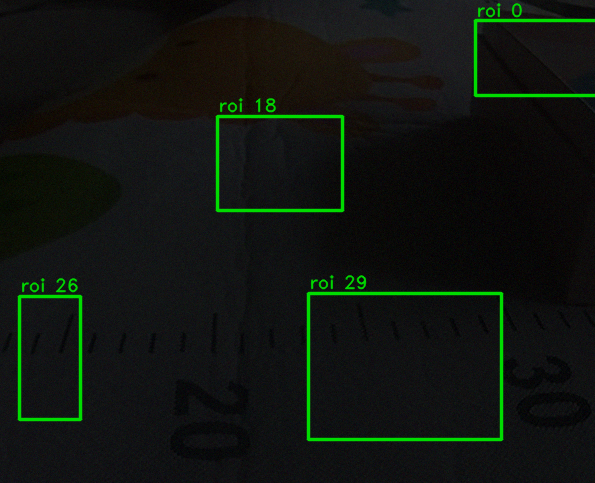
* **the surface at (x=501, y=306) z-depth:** 9 inches
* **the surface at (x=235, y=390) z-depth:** 7 inches
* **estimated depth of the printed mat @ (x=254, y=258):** 10 inches
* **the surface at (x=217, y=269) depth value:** 10 inches
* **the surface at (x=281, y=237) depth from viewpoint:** 10 inches
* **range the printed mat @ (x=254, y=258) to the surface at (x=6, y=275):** 4 inches
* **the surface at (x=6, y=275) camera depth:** 9 inches
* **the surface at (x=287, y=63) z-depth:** 18 inches
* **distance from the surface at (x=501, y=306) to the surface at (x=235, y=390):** 4 inches
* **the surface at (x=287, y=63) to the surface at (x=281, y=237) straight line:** 9 inches
